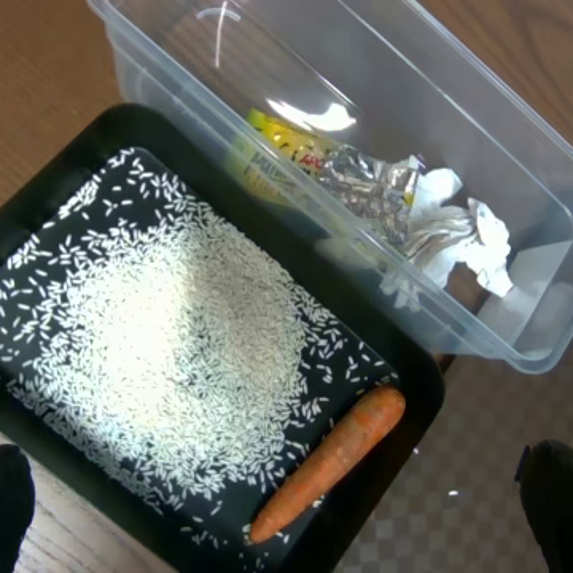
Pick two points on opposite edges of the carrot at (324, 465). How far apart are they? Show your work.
Real size ≈ 12.7 cm
Endpoints: (251, 539), (398, 391)
Apparent size = √((398 - 251)² + (539 - 391)²) = 209 px
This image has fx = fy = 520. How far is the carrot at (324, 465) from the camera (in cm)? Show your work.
Distance = focal length × real size / apparent size = 520 × 12.7 / 209 = 31.6 cm
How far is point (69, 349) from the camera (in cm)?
30.8
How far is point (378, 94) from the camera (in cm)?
36.4
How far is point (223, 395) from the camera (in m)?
0.326
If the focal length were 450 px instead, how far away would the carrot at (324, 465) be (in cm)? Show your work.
Distance = focal length × real size / apparent size = 450 × 12.7 / 209 = 27.3 cm
